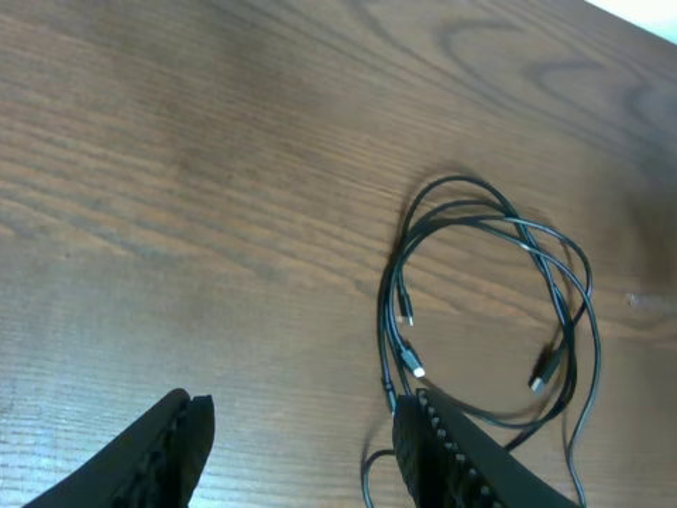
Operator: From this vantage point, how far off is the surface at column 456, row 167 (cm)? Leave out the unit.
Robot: 42.1
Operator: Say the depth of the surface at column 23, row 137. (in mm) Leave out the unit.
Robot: 284
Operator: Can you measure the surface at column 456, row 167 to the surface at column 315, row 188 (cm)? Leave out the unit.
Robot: 13.9
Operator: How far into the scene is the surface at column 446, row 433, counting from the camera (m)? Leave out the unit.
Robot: 0.074
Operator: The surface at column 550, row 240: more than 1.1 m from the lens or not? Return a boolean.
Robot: False
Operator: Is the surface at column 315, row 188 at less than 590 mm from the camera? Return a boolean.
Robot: True
